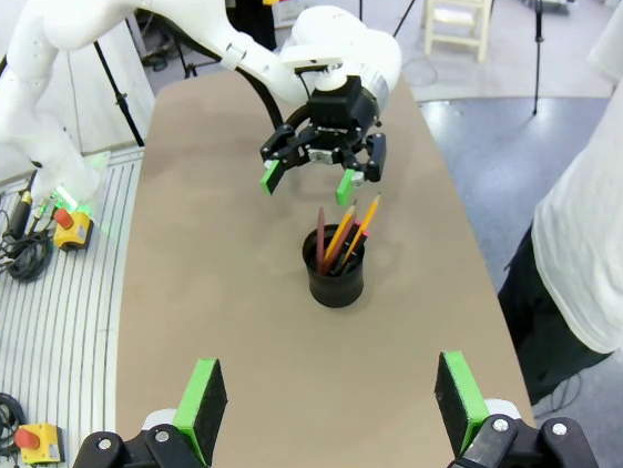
Camera-to-point at (410, 466) range (cm)? Just the number.

44.8

depth check: the point at (465, 250) beyond the pens at (338, 234)?

Yes.

From the camera's point of view, is the point at (27, 222) or the point at (532, 89) farther away?

point at (532, 89)

